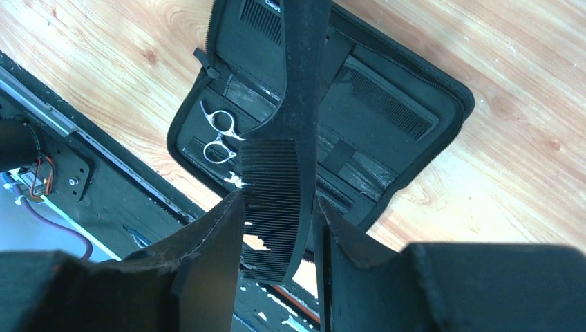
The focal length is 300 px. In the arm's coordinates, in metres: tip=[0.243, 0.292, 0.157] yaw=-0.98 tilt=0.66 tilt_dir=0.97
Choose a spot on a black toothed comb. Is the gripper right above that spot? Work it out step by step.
Black toothed comb: pixel (277, 152)
Where the gripper would land: (278, 200)
Error right in the image: about 0.001 m
Error up in the image: about 0.026 m
Image right, in the arm's axes = (cos(yaw), sin(yaw)) = (cos(-0.98), sin(-0.98)) = (0.557, -0.830)
Image up, in the arm's axes = (-sin(yaw), cos(yaw)) = (0.830, 0.557)
Move = error right * image right + error up * image up = 0.001 * (0.557, -0.830) + 0.026 * (0.830, 0.557) = (0.022, 0.014) m
Goal = tip + move = (0.243, 0.292) + (0.022, 0.014) = (0.265, 0.306) m
Length of the move = sqrt(0.022^2 + 0.014^2) = 0.026 m
Lined up (within 0.02 m)? 0.026 >= 0.02, so no
